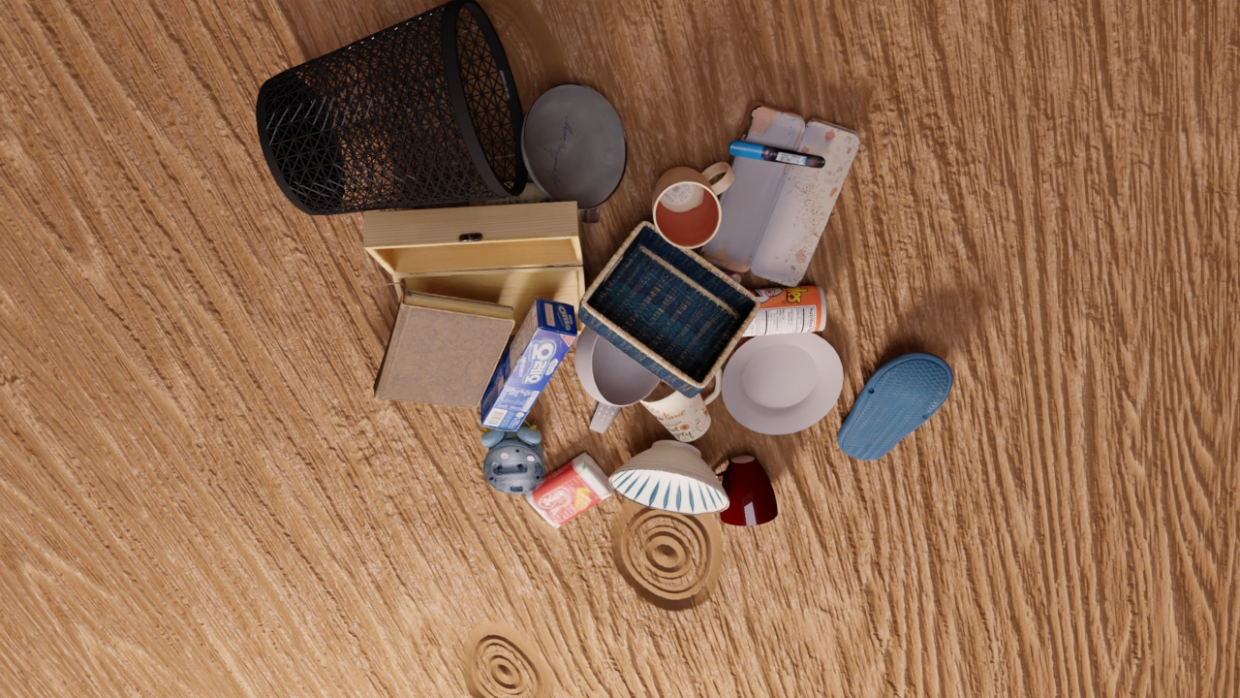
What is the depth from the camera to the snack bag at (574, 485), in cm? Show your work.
Edges: (536, 511), (602, 469)
Actual size across the line of sight ≈ 11.9 cm
Size in pixels = √((602 − 536)² + (511 − 469)²) = 78 px
Focal length ≈ 890 px
Depth = focal length × actual size / size in pixels = 890 × 11.9 / 78 = 135.8 cm
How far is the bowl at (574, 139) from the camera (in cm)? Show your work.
Edges: (580, 84), (580, 210)
Actual size across the line of sight ≈ 15.2 cm
Size in pixels = 210 − 84 = 126 px
Depth = focal length × actual size / size in pixels = 890 × 15.2 / 126 = 107.4 cm
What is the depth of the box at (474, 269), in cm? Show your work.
Edges: (364, 248), (580, 237)
Actual size across the line of sight ≈ 27.5 cm
Size in pixels = √((580 − 364)² + (248 − 237)²) = 216 px
Depth = focal length × actual size / size in pixels = 890 × 27.5 / 216 = 113.3 cm
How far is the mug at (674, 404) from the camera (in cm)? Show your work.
Edges: (640, 401), (714, 400)
Actual size across the line of sight ≈ 10.5 cm
Size in pixels = √((714 − 640)² + (401 − 400)²) = 74 px
Depth = focal length × actual size / size in pixels = 890 × 10.5 / 74 = 126.3 cm
